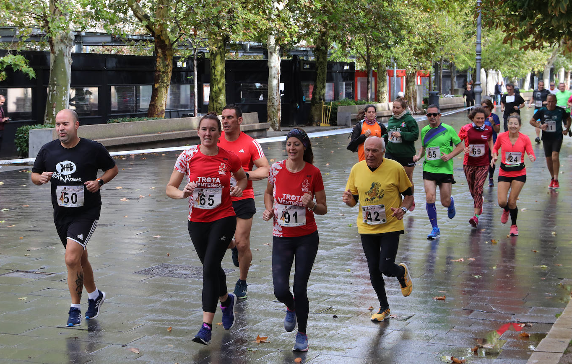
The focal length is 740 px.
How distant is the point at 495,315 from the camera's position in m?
6.28

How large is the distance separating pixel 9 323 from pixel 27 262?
2.41 metres

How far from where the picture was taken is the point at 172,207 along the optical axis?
12397mm

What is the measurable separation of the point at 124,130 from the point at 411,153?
1371 cm

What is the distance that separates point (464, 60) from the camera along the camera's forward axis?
52825 mm

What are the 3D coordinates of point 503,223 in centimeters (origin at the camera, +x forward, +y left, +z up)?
(1050, -307, -58)

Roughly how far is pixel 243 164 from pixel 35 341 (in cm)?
239

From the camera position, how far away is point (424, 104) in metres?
47.1

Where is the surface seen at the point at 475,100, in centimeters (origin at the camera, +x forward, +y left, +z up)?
(3351, -854, 369)

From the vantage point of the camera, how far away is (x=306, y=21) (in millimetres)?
30004

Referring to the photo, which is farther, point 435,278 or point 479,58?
point 479,58

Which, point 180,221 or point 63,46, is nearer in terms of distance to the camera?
point 180,221

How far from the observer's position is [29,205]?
12.5m

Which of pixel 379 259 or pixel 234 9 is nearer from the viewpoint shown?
pixel 379 259

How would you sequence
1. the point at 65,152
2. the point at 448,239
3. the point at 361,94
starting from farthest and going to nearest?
the point at 361,94 > the point at 448,239 > the point at 65,152

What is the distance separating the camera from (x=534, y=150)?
21.8 m

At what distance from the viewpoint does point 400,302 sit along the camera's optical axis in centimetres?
674

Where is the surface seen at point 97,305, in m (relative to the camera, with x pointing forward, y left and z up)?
(6.33, 1.61, -1.05)

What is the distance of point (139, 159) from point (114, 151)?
203 cm

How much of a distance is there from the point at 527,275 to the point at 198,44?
21.1 metres

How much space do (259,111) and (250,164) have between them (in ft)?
89.0

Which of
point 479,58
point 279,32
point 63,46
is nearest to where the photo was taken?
point 63,46

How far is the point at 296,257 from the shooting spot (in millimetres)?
5629
